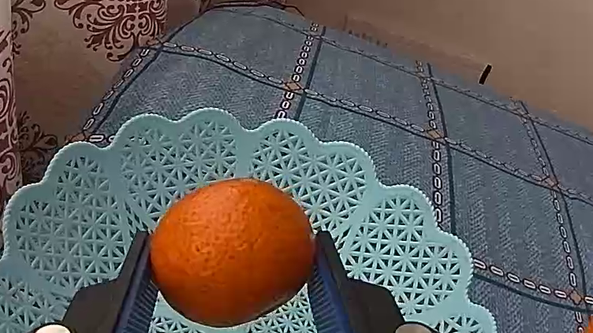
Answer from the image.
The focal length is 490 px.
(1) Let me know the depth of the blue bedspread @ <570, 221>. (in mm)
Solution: approximately 336 millimeters
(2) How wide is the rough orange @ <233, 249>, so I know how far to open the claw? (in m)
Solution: approximately 0.036 meters
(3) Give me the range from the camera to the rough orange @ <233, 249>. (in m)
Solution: approximately 0.097 meters
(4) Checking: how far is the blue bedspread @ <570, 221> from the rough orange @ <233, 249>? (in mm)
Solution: approximately 380 millimeters
